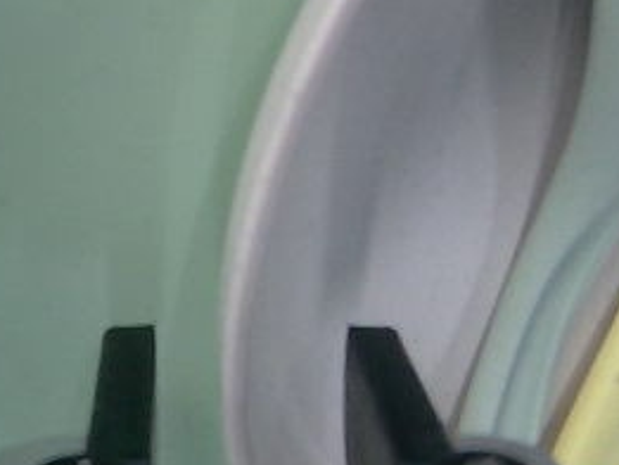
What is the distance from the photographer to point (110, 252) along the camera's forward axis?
0.158 metres

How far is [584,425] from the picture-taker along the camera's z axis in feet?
0.712

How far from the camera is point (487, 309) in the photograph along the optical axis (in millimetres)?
195

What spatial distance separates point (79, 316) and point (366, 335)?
4.1 cm

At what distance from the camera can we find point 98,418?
12.9cm

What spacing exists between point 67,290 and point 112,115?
2.7 centimetres

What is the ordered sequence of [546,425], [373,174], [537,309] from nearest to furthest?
[373,174], [537,309], [546,425]

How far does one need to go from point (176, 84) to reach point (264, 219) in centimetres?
2.2

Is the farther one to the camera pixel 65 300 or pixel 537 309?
pixel 537 309

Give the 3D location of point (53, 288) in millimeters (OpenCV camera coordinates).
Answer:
(-36, 8, 156)

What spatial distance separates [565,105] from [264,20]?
5.6cm

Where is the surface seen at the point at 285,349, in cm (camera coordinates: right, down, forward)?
(-0.4, 1.8, 17.0)

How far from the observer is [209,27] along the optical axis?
14.8 centimetres

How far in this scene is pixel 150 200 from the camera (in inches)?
6.18

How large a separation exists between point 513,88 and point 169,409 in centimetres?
7.3

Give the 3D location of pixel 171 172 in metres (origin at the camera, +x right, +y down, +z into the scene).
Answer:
(-0.020, -0.009, 0.157)

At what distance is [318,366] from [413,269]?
2.2cm

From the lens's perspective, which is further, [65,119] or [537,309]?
[537,309]

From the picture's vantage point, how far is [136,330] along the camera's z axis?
0.153 meters

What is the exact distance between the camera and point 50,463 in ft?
0.385

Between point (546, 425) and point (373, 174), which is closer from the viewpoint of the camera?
point (373, 174)

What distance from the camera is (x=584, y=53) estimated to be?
0.178m

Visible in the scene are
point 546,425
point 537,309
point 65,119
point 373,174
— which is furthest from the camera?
point 546,425
